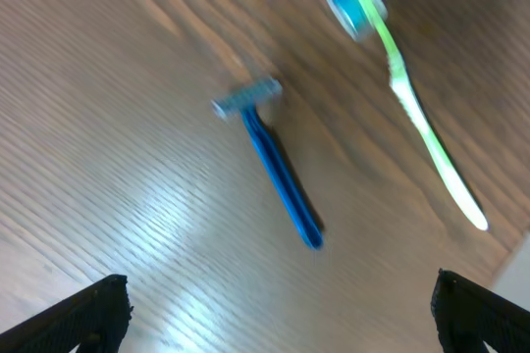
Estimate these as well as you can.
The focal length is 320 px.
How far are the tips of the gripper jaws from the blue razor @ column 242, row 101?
13.4cm
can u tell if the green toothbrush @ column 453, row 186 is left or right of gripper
right
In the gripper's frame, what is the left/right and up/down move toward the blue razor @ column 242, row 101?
left by 2.0cm and up by 2.7cm
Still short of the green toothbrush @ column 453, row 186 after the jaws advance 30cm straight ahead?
no
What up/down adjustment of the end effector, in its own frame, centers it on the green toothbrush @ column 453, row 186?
down by 2.9cm
